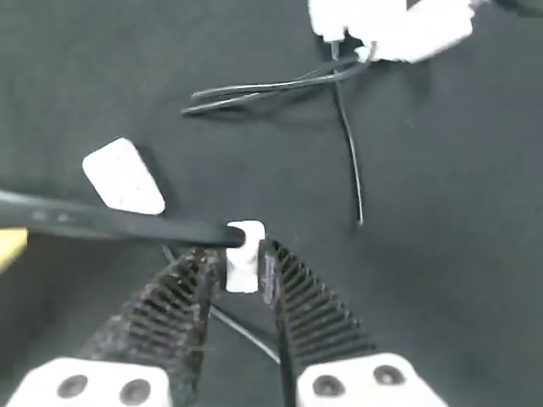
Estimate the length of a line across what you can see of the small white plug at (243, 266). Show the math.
Actual size: about 2.5 cm
Edge pixels: (242, 292), (247, 221)
Size in pixels = sqrt((247 - 242)^2 + (292 - 221)^2) = 71 px
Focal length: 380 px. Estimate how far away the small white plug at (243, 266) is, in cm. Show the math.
Depth = focal length * actual size / size in pixels = 380 * 2.5 / 71 = 13.4 cm
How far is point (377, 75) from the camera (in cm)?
27.4
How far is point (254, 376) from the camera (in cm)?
26.6
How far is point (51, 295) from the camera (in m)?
0.247
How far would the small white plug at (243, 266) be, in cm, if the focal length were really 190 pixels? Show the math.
Depth = focal length * actual size / size in pixels = 190 * 2.5 / 71 = 6.7 cm
